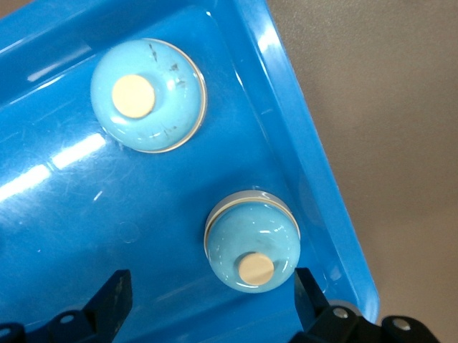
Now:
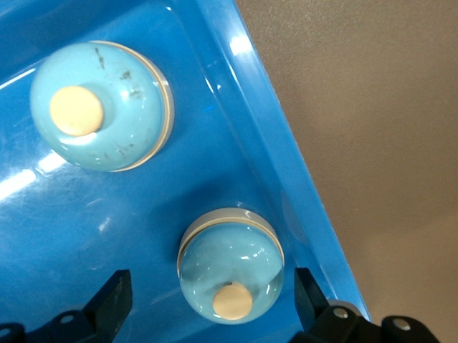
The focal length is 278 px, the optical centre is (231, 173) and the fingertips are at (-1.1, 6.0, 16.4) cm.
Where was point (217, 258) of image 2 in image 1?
[241, 232]
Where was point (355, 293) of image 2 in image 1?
[365, 274]
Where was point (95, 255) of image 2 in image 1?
[130, 230]
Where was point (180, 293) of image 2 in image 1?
[206, 265]
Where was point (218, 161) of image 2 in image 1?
[245, 148]
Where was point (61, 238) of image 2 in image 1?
[101, 213]
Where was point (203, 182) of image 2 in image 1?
[229, 166]
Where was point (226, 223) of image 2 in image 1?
[249, 203]
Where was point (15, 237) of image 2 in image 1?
[61, 210]
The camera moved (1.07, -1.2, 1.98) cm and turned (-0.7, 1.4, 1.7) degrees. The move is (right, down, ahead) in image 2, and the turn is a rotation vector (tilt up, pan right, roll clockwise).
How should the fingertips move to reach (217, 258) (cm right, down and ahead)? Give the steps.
In image 1: (241, 232)
Lens distortion: small
Corrected for the turn = (241, 232) rotated by (0.7, -1.4, -1.7) degrees = (236, 228)
Shift in y = 228 - 258 = -30 px
Pixels from centre = 228 - 173 = 55 px
Depth = (focal length × move down - pixels from centre × move ahead) / shift = (278 × (-1.2) - 55 × 1.98) / (-30) = (-333.6 - 108.9) / (-30) = -442.5 / (-30) = 14.8 cm
Right of the camera = (x - centre x) × depth / focal length = (217 - 231) × 14.8 / 278 = -0.7 cm
Down from the camera = (y - centre y) × depth / focal length = (258 - 173) × 14.8 / 278 = 4.5 cm
Offset = (right, down, depth) - fingertips = (-0.7, 4.5, 14.8) - (-1.1, 6.0, 16.4) = (0.4, -1.5, -1.6) cm
Between the fingers? maybe
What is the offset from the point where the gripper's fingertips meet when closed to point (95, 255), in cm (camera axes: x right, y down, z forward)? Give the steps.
In image 1: (130, 230)
Lens distortion: small
Corrected for the turn = (130, 230) rotated by (0.7, -1.4, -1.7) degrees = (124, 230)
Shift in x = 124 - 95 = 29 px
Pixels from centre = 124 - 231 = -107 px
Depth = (focal length × move right - pixels from centre × move ahead) / shift = (278 × 1.07 - (-107) × 1.98) / 29 = (297.46 - (-211.86)) / 29 = 509.32 / 29 = 17.6 cm
Right of the camera = (x - centre x) × depth / focal length = (95 - 231) × 17.6 / 278 = -8.6 cm
Down from the camera = (y - centre y) × depth / focal length = (255 - 173) × 17.6 / 278 = 5.2 cm
Offset = (right, down, depth) - fingertips = (-8.6, 5.2, 17.6) - (-1.1, 6.0, 16.4) = (-7.5, -0.8, 1.2) cm
Between the fingers? no
